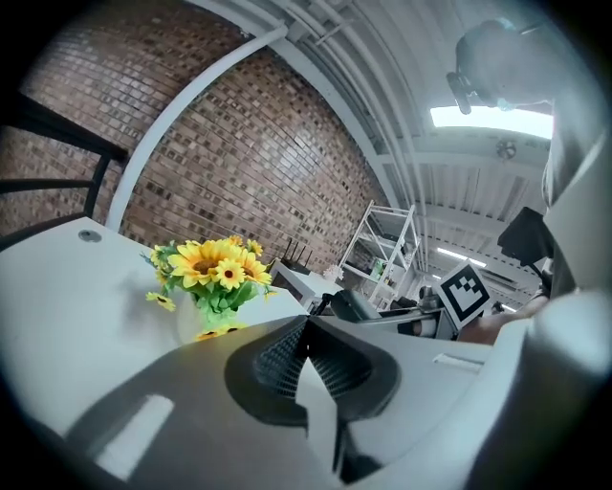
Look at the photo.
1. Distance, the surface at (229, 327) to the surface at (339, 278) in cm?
about 147cm
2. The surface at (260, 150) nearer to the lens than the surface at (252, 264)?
no
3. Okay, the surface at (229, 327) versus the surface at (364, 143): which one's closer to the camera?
the surface at (229, 327)
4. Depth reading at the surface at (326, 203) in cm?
about 147cm
